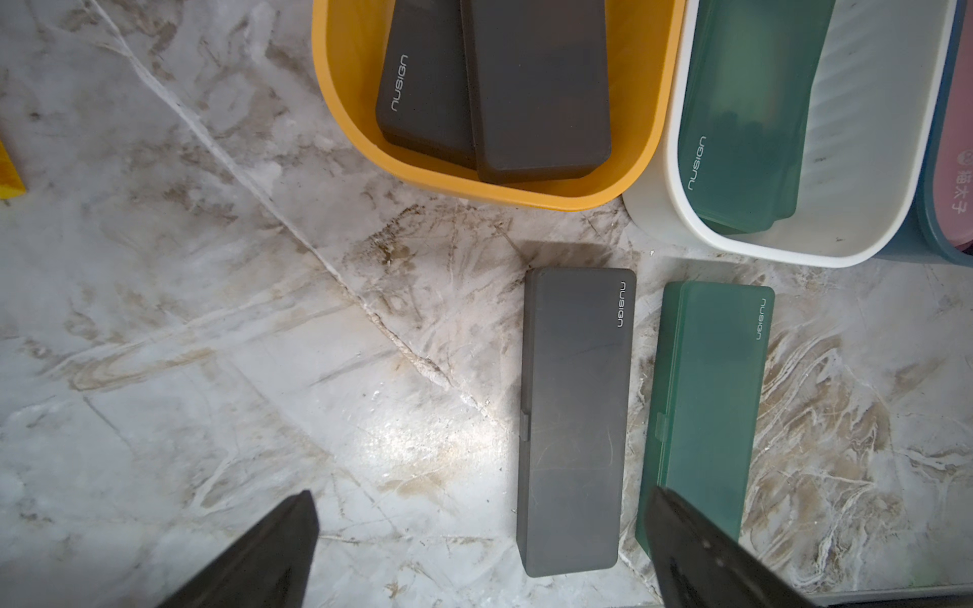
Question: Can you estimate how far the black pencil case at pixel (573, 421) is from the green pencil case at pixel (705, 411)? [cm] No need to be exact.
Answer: 10

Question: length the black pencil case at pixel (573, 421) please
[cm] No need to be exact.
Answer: 19

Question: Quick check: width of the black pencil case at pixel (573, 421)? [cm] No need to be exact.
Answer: 7

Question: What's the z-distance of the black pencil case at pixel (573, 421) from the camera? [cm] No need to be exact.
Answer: 22

